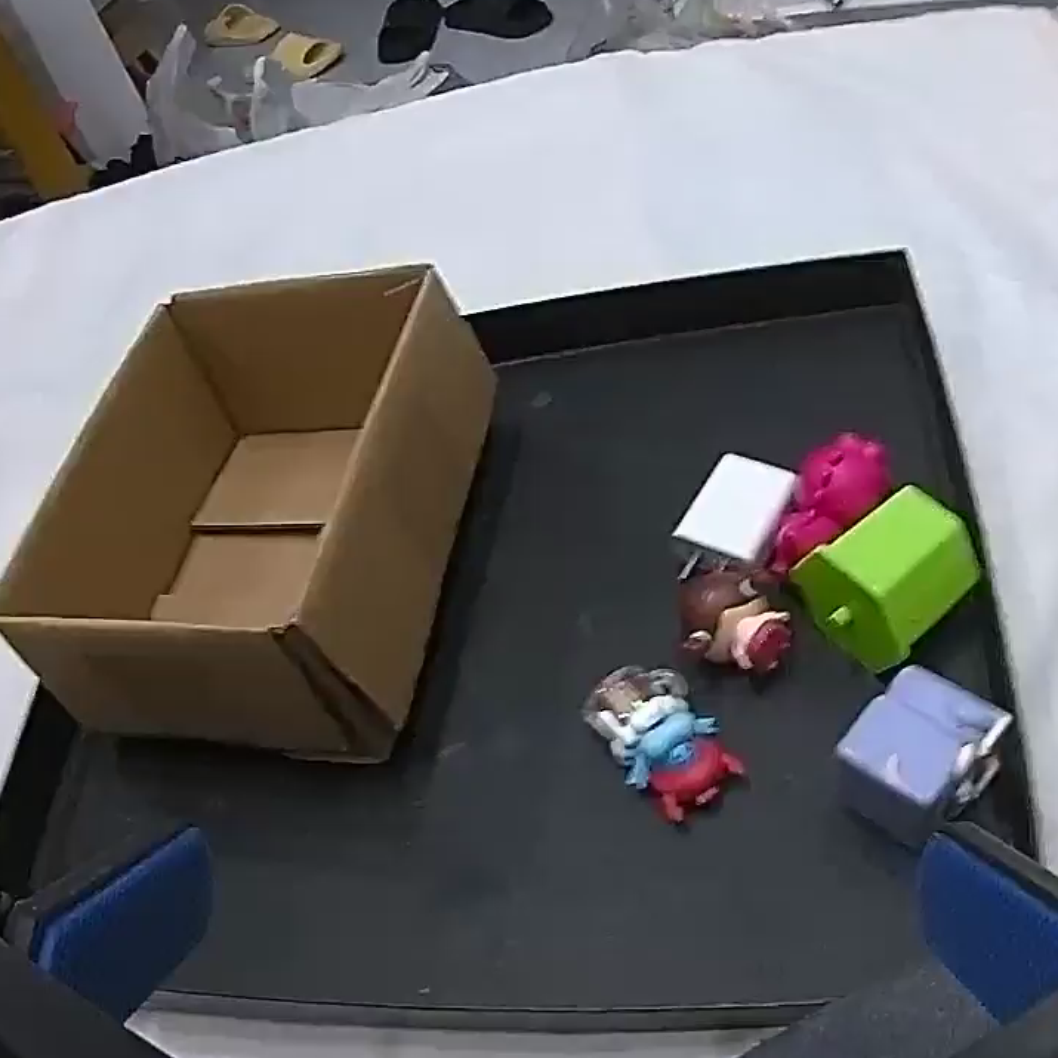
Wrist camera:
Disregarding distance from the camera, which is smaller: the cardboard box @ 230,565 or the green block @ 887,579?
the green block
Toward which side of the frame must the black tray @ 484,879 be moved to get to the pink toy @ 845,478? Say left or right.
right
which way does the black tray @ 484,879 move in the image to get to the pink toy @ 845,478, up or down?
up
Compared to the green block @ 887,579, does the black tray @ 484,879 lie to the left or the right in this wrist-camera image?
left
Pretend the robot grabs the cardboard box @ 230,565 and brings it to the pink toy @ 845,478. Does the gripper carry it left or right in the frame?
right
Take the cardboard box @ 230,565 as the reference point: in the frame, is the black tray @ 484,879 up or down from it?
down
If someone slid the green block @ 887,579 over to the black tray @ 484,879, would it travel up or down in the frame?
down
